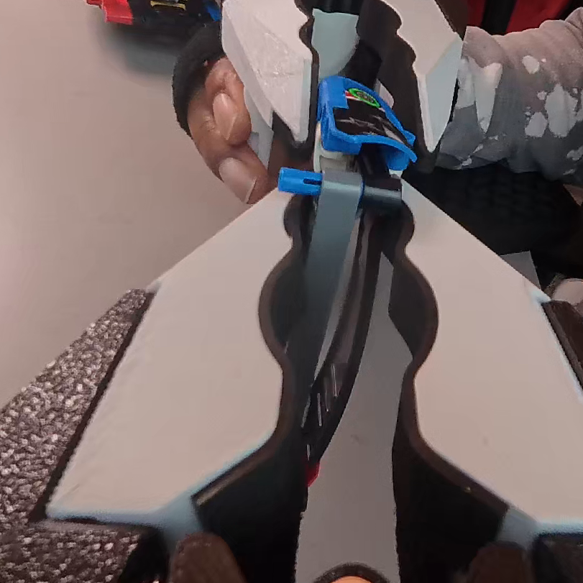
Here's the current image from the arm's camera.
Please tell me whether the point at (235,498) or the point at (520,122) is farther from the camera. Probably the point at (520,122).
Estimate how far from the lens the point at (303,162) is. Roughly 13.6 cm.
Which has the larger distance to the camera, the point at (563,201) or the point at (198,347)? That would be the point at (563,201).
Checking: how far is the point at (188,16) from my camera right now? About 40.6 cm from the camera.
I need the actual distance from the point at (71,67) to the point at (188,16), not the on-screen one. It's about 9.0 cm.
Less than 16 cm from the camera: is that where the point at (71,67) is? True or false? false
